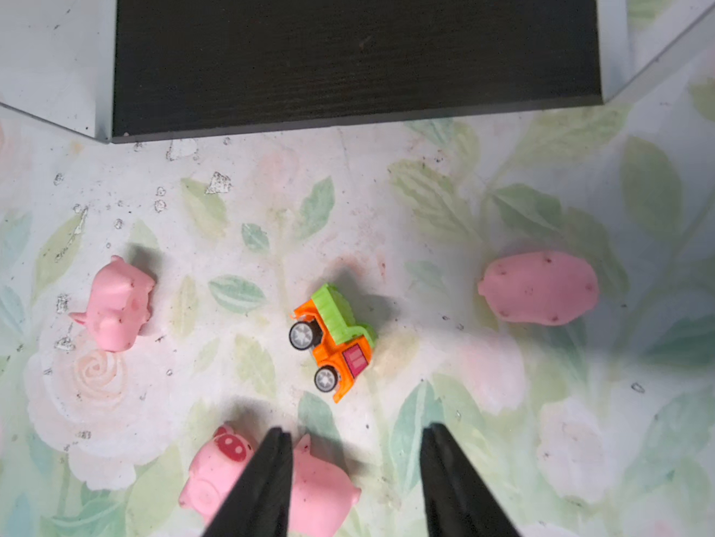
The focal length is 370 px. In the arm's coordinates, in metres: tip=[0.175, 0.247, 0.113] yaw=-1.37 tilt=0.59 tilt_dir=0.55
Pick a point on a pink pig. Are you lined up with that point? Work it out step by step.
Pink pig: pixel (115, 315)
Where the gripper would land: (391, 349)
Gap right in the picture ≈ -0.149 m
Gap up in the picture ≈ 0.015 m
Picture right, in the arm's axes = (cos(yaw), sin(yaw)) = (cos(-1.37), sin(-1.37)) = (0.199, -0.980)
Picture up, in the arm's axes = (-sin(yaw), cos(yaw)) = (0.980, 0.199)
Move = gap right × picture right + gap up × picture up = -0.149 × (0.199, -0.980) + 0.015 × (0.980, 0.199) = (-0.015, 0.149) m
Target = tip + move = (0.175, 0.247) + (-0.015, 0.149) = (0.160, 0.396) m
Distance to move = √((-0.015)² + 0.149²) = 0.150 m
Lined up (within 0.02 m)? 0.150 ≥ 0.02, so no
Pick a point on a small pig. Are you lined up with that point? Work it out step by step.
Small pig: pixel (220, 460)
Where the gripper would land: (391, 349)
Gap right in the picture ≈ -0.081 m
Gap up in the picture ≈ -0.048 m
Picture right, in the arm's axes = (cos(yaw), sin(yaw)) = (cos(-1.37), sin(-1.37)) = (0.199, -0.980)
Picture up, in the arm's axes = (-sin(yaw), cos(yaw)) = (0.980, 0.199)
Move = gap right × picture right + gap up × picture up = -0.081 × (0.199, -0.980) + (-0.048) × (0.980, 0.199) = (-0.063, 0.070) m
Target = tip + move = (0.175, 0.247) + (-0.063, 0.070) = (0.112, 0.317) m
Distance to move = √((-0.063)² + 0.070²) = 0.094 m
Lined up (within 0.02 m)? 0.094 ≥ 0.02, so no
